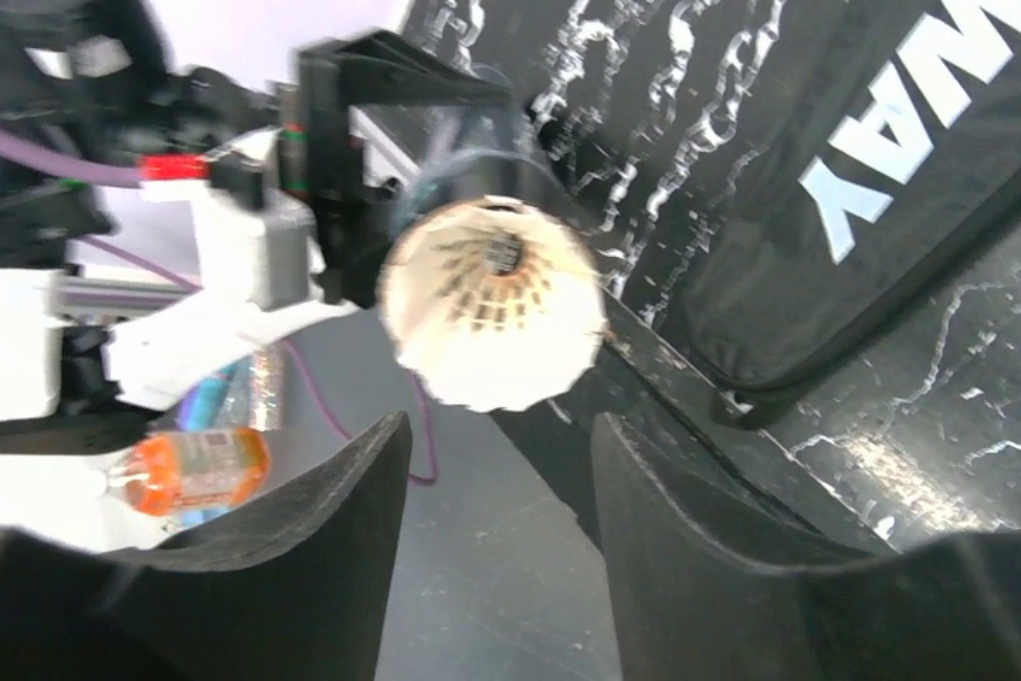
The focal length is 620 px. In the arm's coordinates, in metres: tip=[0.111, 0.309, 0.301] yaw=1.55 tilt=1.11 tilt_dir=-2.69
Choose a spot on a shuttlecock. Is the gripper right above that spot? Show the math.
Shuttlecock: pixel (491, 294)
Spot straight below the gripper: (834, 403)
Offset right in the image ~ -0.035 m
Offset up in the image ~ 0.040 m
Image right, in the arm's axes = (cos(yaw), sin(yaw)) = (cos(1.55), sin(1.55)) = (0.021, 1.000)
Image up, in the arm's axes = (-sin(yaw), cos(yaw)) = (-1.000, 0.021)
Move = offset right * image right + offset up * image up = -0.035 * (0.021, 1.000) + 0.040 * (-1.000, 0.021) = (-0.041, -0.034) m
Goal = tip + move = (0.111, 0.309) + (-0.041, -0.034) = (0.070, 0.275) m
Length of the move = sqrt((-0.041)**2 + (-0.034)**2) = 0.053 m
Lined up (within 0.02 m)? 0.053 >= 0.02, so no
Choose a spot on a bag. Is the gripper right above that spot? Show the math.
Bag: pixel (942, 124)
Spot straight below the gripper: (834, 403)
Offset right in the image ~ 0.061 m
Offset up in the image ~ 0.148 m
Image right, in the arm's axes = (cos(yaw), sin(yaw)) = (cos(1.55), sin(1.55)) = (0.021, 1.000)
Image up, in the arm's axes = (-sin(yaw), cos(yaw)) = (-1.000, 0.021)
Move = offset right * image right + offset up * image up = 0.061 * (0.021, 1.000) + 0.148 * (-1.000, 0.021) = (-0.147, 0.064) m
Goal = tip + move = (0.111, 0.309) + (-0.147, 0.064) = (-0.036, 0.373) m
Length of the move = sqrt((-0.147)**2 + 0.064**2) = 0.160 m
Lined up (within 0.02 m)? 0.160 >= 0.02, so no
